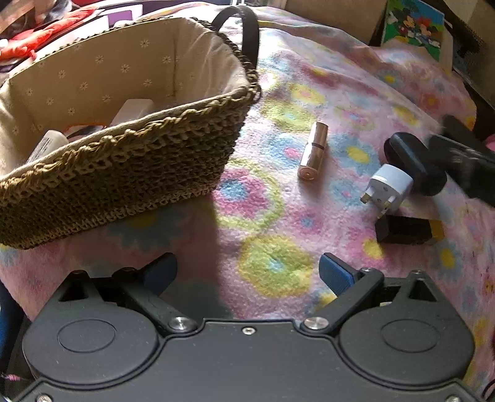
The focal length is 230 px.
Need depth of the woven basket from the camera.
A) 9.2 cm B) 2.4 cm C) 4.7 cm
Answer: A
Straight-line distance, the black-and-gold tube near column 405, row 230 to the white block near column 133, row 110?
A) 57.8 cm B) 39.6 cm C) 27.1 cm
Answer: C
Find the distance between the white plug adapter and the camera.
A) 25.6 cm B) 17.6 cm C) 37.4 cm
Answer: B
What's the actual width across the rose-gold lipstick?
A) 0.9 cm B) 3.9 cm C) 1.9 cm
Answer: C
